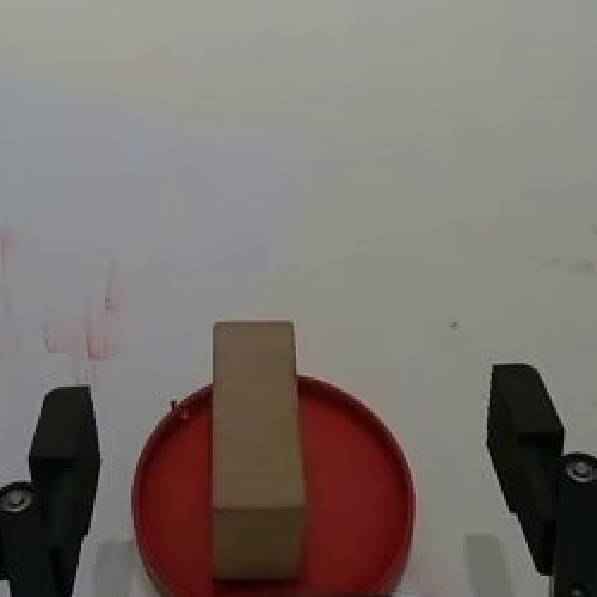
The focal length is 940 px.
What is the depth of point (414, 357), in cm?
26.0
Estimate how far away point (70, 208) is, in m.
0.29
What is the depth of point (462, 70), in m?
0.36
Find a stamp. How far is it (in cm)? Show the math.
Location: (254, 445)
Edge pixels: (257, 321), (257, 581)
Apparent size = 581 - 321 = 260 px
Real size ≈ 5.3 cm
Distance = focal length * real size / apparent size = 940 * 5.3 / 260 = 19.2 cm
